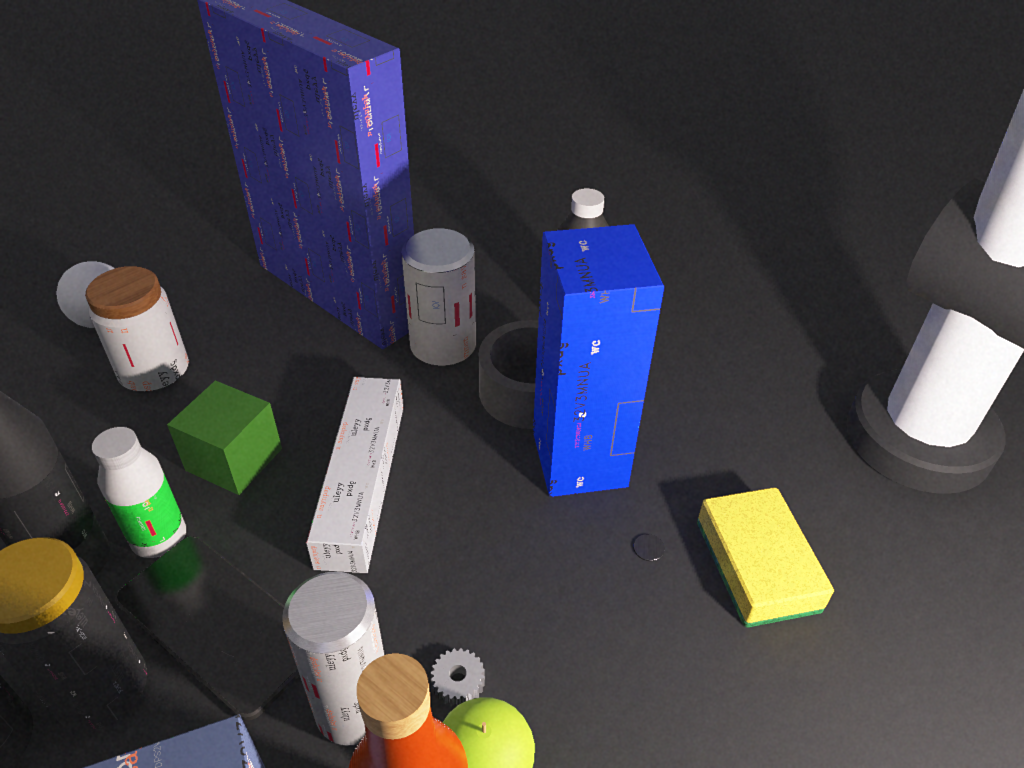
The sponge seen at (x=763, y=557) is less than 26 cm from camera, true?
no
Does the box seen at (x=319, y=155) sit beyond the 200 cm mark from the camera?
no
camera distance: the spot at (x=501, y=547) less than the jar seen at (x=66, y=635)?
no
What depth does the camera see the bottle seen at (x=137, y=493) at in cm?
61.6 cm
Which of these is closer to the viewer: the spot at (x=194, y=217) or the spot at (x=213, y=677)?
the spot at (x=213, y=677)
